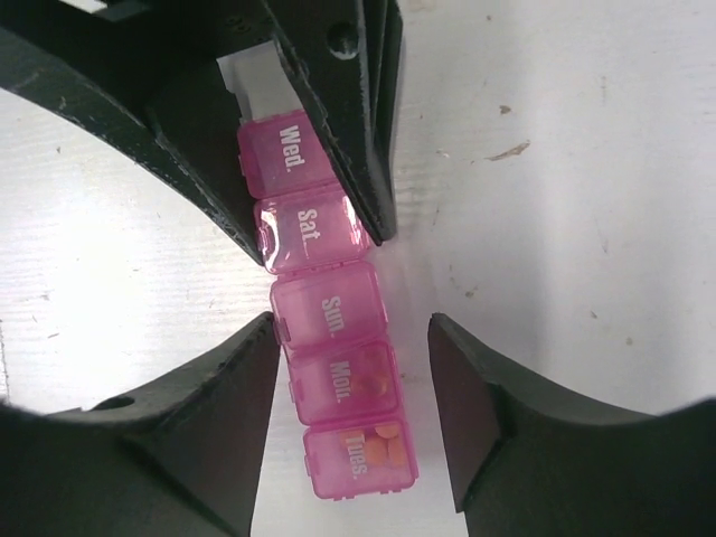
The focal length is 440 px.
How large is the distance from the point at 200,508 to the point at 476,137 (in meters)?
0.150

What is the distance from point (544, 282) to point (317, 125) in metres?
0.106

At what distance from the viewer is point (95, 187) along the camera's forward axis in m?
0.189

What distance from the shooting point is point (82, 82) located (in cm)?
10.0

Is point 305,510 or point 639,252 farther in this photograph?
point 305,510

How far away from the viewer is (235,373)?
97 millimetres

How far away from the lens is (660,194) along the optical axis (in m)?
0.161

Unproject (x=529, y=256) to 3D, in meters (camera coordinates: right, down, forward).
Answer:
(0.066, -0.006, 0.168)

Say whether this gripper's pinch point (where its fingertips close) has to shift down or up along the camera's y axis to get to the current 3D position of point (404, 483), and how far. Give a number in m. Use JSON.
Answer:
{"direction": "down", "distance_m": 0.059}

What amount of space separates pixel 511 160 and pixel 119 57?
133 mm

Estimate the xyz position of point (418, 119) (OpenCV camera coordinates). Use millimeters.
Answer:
(23, -60, 171)

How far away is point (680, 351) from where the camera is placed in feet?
0.534

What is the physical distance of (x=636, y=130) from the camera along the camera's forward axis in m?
0.161

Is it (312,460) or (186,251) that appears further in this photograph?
(186,251)

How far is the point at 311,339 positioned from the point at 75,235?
121 mm

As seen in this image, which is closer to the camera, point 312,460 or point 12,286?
point 312,460

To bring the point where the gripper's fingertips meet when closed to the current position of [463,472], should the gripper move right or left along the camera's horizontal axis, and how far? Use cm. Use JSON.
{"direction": "right", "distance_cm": 2.6}

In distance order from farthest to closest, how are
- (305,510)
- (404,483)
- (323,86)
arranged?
1. (305,510)
2. (404,483)
3. (323,86)

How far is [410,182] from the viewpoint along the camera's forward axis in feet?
0.565

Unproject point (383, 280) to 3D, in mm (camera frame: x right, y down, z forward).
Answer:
(9, 3, 176)

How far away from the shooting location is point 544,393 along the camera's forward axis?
0.081 m

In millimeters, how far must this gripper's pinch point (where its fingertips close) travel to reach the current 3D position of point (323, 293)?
16

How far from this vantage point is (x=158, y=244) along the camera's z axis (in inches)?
7.37

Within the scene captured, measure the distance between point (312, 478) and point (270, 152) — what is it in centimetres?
12.0

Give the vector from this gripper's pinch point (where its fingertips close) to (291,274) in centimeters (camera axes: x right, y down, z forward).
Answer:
(-2.4, -1.7, 1.0)

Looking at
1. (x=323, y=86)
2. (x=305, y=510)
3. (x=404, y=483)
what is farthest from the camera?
(x=305, y=510)

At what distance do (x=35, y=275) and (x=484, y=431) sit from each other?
8.13 inches
